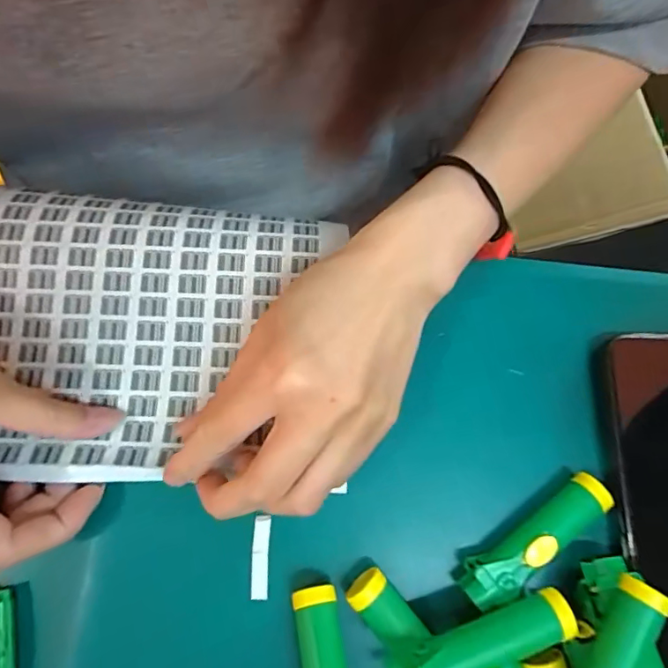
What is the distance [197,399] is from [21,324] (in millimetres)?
102

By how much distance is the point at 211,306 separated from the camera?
0.269m

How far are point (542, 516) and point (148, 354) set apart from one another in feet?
0.701

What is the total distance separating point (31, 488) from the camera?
24.2 centimetres

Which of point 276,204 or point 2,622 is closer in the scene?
point 2,622

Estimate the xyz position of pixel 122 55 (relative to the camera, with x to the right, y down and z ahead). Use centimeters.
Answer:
(-9.1, -12.0, 21.1)

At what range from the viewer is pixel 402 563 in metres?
0.256

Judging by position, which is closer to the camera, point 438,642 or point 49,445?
point 438,642

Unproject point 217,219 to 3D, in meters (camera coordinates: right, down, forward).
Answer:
(-0.067, -0.066, 0.286)

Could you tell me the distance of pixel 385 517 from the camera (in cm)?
26.5

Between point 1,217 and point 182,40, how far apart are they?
148 millimetres

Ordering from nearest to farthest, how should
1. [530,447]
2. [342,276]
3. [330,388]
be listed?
1. [330,388]
2. [342,276]
3. [530,447]

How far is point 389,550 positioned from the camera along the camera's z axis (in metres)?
0.258

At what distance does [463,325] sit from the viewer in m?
0.299

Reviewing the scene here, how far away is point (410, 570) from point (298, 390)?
12.6cm

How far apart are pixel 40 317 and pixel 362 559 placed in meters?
0.207

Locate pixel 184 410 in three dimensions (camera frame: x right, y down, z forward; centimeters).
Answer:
(-7.6, 3.8, 25.9)

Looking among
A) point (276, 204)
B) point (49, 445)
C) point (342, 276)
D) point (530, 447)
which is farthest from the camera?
point (276, 204)

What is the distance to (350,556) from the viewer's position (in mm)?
256

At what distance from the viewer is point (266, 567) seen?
0.810ft

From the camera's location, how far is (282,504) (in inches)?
8.12

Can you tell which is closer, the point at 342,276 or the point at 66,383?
the point at 342,276

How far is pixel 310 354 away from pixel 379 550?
0.401 feet
